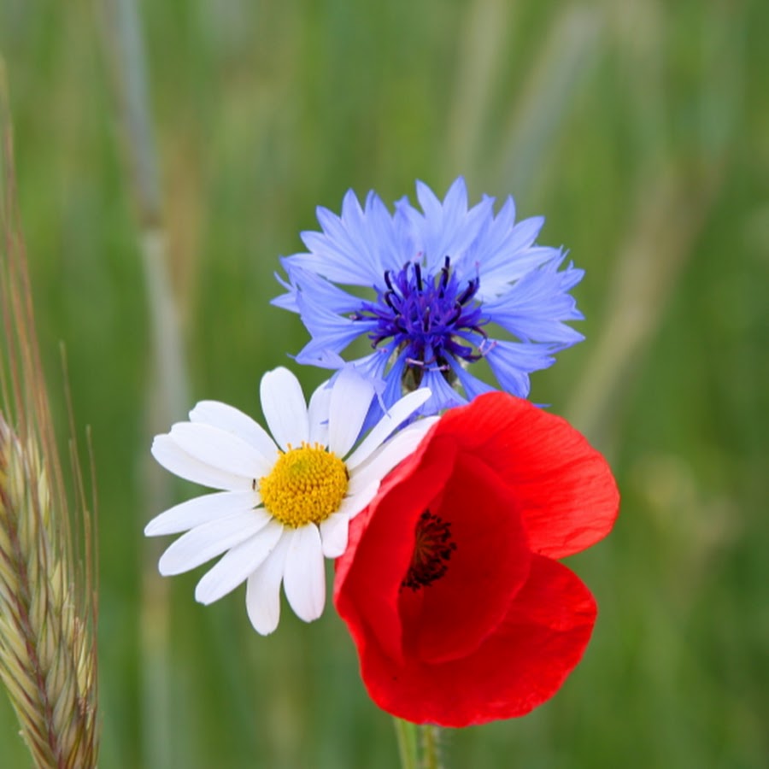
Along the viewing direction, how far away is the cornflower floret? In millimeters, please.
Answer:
274
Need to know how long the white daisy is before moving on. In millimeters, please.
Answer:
43
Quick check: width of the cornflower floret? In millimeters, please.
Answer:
46
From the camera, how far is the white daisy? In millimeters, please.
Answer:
246
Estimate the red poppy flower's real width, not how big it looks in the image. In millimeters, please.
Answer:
44
